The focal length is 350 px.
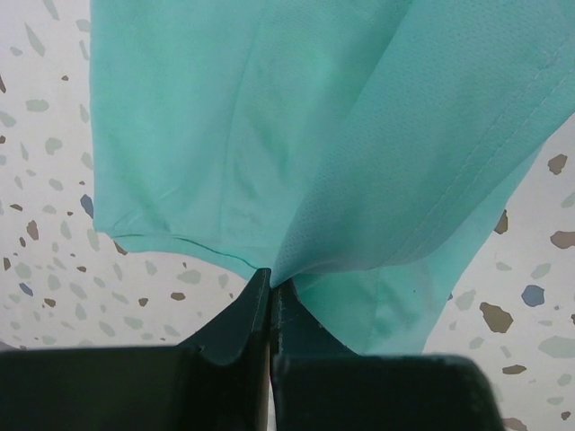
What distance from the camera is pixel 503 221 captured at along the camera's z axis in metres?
0.188

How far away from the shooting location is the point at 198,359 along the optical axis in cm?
3.9

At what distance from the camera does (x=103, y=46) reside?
20.1 cm

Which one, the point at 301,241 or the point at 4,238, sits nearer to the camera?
the point at 301,241

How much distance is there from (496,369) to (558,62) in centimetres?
19.1

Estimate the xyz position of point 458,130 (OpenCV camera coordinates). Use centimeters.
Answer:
(7.4, -3.9, 15.5)

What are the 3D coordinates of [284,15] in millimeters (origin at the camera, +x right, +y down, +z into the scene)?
(-4, -99, 170)

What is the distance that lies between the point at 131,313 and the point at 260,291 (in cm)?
24.2

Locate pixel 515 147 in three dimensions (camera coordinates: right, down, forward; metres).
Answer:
(0.105, -0.034, 0.164)

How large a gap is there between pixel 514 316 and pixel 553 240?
55 millimetres

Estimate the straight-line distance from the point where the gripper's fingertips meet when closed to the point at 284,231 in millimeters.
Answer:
79

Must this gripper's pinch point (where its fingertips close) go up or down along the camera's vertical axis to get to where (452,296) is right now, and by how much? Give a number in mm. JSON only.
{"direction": "down", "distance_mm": 24}

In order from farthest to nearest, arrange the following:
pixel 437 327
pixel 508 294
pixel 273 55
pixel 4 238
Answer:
pixel 4 238
pixel 437 327
pixel 508 294
pixel 273 55

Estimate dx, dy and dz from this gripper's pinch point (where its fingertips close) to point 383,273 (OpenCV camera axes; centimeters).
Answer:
(6.2, 0.9, 6.3)

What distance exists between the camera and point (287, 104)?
0.190m

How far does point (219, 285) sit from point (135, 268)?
0.242 ft

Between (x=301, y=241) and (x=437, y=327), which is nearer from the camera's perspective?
(x=301, y=241)

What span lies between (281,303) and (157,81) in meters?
0.163

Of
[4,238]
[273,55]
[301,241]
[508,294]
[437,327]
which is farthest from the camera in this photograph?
[4,238]

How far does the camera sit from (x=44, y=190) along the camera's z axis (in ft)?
0.874

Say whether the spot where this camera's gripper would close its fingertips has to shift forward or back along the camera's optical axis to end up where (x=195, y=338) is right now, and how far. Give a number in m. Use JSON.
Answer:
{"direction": "back", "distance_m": 0.069}

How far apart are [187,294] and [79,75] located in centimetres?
16.8

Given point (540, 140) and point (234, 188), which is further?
point (234, 188)

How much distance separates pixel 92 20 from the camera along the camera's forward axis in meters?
0.196

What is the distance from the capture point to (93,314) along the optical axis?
0.322 meters

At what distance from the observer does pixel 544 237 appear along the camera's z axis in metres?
0.186

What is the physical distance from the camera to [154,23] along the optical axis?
0.188 meters
